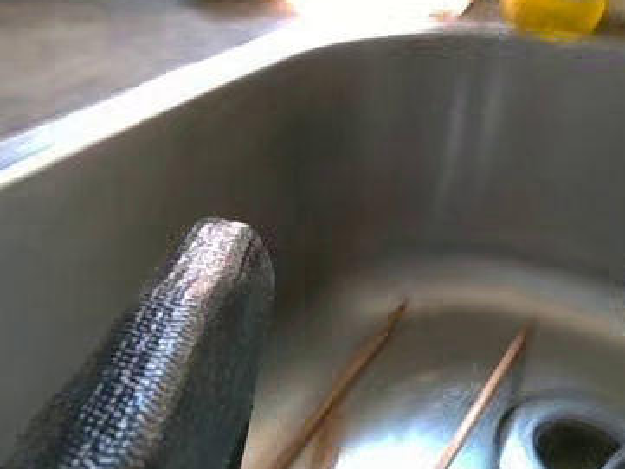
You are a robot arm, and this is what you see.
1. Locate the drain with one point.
(579, 440)
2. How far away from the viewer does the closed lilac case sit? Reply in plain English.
There isn't a closed lilac case in this view.
